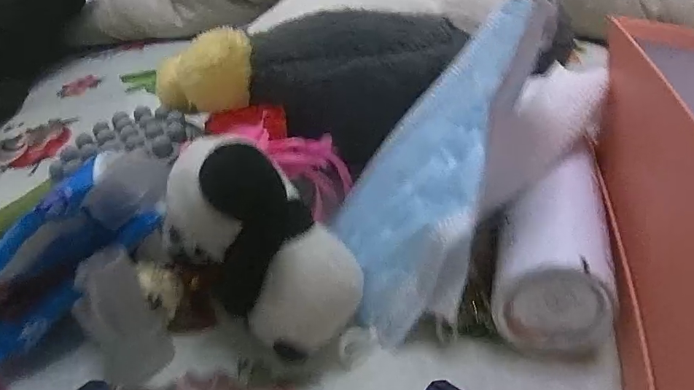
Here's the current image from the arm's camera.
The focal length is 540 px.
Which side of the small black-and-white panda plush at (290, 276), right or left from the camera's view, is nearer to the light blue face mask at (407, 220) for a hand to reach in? Right.
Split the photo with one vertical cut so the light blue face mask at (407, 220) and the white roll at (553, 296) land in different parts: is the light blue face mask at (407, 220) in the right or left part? Left.
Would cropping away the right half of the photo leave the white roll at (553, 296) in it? No.
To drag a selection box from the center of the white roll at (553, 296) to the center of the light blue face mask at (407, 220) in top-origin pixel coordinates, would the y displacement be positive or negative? Negative.
